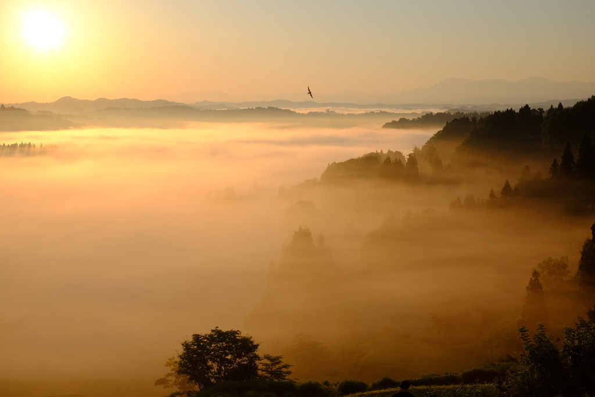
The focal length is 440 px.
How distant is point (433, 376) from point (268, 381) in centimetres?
2137

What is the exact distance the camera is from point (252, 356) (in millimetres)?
67250

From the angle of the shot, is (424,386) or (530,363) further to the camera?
(424,386)

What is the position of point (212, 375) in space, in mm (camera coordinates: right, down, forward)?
(-12658, 26352, 65812)

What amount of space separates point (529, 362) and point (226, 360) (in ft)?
144

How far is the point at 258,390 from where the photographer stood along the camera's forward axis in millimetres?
52844

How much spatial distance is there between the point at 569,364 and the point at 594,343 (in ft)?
7.86

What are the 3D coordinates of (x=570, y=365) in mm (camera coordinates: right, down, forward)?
(20841, 12784, 33812)

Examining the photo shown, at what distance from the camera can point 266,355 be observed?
6969cm

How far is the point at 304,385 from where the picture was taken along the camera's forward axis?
54312mm

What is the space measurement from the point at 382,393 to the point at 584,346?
64.8 ft

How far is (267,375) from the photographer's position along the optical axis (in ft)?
230

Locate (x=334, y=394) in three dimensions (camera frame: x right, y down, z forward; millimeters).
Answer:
(4633, 24209, 54719)

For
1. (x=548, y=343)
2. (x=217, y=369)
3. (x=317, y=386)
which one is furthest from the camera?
(x=217, y=369)

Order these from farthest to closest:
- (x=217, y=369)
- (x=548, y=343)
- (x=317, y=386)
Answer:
(x=217, y=369) → (x=317, y=386) → (x=548, y=343)

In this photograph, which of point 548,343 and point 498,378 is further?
point 498,378

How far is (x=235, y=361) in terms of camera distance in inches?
2623

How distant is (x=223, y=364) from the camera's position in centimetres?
6619

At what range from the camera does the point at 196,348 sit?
219 ft

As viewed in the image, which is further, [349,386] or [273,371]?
[273,371]

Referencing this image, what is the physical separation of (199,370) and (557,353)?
4882 centimetres

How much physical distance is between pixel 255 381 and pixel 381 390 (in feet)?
55.1

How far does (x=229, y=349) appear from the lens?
66.7 meters
